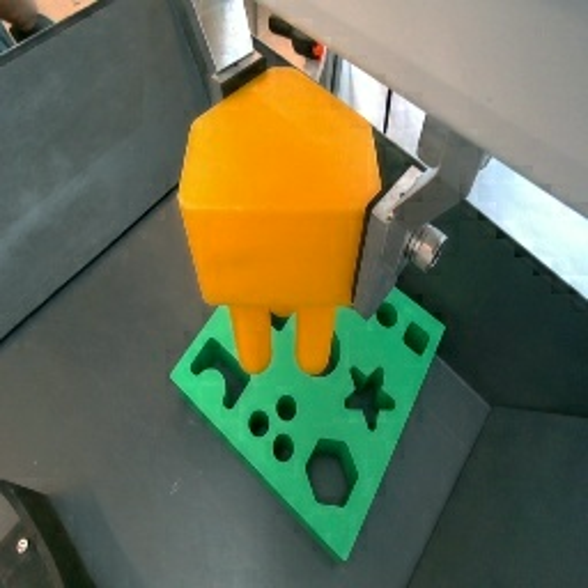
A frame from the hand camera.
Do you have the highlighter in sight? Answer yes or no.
no
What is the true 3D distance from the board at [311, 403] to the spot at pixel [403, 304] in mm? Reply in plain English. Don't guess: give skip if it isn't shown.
149 millimetres
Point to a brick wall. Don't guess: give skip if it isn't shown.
skip
